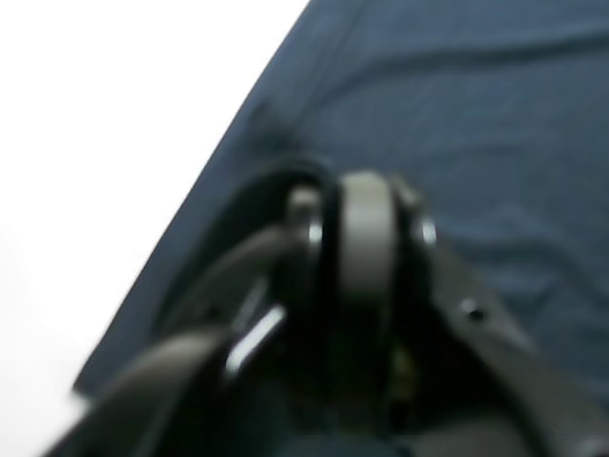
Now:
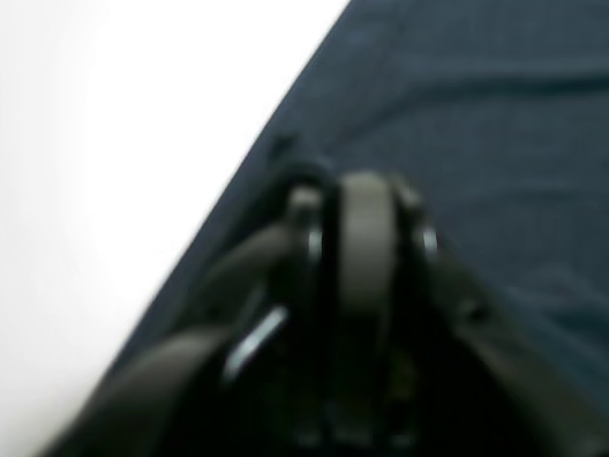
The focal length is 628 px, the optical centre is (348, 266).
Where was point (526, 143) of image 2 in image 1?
[476, 105]
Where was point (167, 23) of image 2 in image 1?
[158, 21]
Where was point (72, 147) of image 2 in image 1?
[84, 122]
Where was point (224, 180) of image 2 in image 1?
[212, 144]
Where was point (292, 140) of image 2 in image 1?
[268, 110]
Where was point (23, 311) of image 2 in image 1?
[52, 251]
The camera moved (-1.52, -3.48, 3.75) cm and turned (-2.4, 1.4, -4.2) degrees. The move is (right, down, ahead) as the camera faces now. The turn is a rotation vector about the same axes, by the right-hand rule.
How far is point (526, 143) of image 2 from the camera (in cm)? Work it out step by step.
In image 1: (476, 105)
Lens distortion: small
With the camera's turn undone = (476, 105) rotated by (2.4, -1.4, 4.2) degrees = (474, 87)
Shift in y = 87 - 143 = -56 px
Pixels from centre = 87 - 266 = -179 px
Depth = (focal length * move down - pixels from centre * move ahead) / shift = (628 * (-3.48) - (-179) * 3.75) / (-56) = (-2185.44 - (-671.25)) / (-56) = -1514.19 / (-56) = 27.0 cm
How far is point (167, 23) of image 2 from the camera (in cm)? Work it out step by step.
In image 1: (158, 21)
Lens distortion: small
With the camera's turn undone = (158, 21) rotated by (2.4, -1.4, 4.2) degrees = (158, -26)
Shift in y = -26 - 23 = -49 px
Pixels from centre = -26 - 266 = -292 px
Depth = (focal length * move down - pixels from centre * move ahead) / shift = (628 * (-3.48) - (-292) * 3.75) / (-49) = (-2185.44 - (-1095)) / (-49) = -1090.44 / (-49) = 22.3 cm
